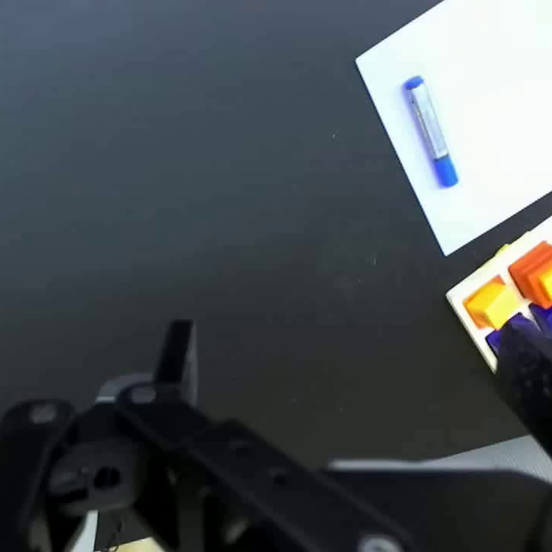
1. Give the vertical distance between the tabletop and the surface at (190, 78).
About 0.0 cm
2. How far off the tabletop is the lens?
About 59.1 cm
